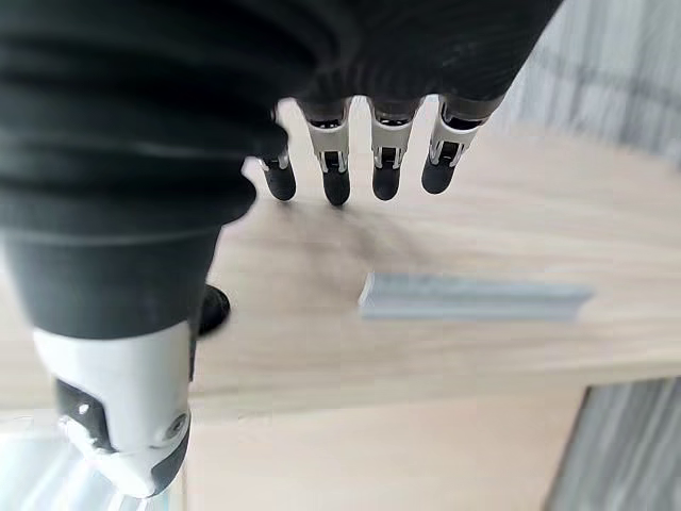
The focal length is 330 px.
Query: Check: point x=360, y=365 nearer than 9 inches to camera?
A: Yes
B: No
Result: A: Yes
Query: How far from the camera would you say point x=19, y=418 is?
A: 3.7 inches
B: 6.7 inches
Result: A: 3.7 inches
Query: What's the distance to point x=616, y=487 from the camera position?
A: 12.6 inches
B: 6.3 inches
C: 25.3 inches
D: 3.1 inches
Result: C: 25.3 inches
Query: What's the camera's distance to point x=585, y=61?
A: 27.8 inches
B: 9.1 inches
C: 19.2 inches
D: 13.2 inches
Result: A: 27.8 inches
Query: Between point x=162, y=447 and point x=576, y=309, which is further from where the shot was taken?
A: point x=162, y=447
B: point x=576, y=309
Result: B: point x=576, y=309
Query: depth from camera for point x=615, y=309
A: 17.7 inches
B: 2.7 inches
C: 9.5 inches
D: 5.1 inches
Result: D: 5.1 inches
